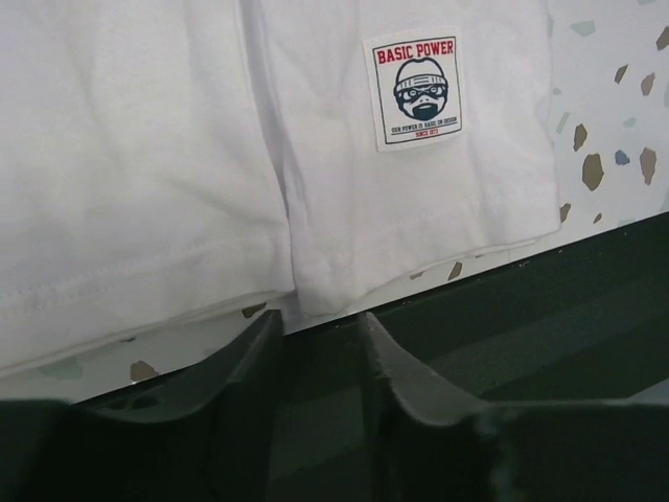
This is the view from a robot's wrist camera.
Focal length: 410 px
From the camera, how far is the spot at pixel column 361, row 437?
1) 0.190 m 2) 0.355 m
1
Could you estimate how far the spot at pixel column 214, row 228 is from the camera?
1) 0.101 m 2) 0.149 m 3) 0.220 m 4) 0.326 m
2
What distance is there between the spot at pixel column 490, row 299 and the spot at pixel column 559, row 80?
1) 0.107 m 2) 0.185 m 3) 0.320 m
1
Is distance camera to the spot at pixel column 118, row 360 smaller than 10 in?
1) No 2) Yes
2
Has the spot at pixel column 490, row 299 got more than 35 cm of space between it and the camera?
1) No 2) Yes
1
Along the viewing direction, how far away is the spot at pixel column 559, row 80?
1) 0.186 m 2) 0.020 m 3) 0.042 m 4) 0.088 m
1
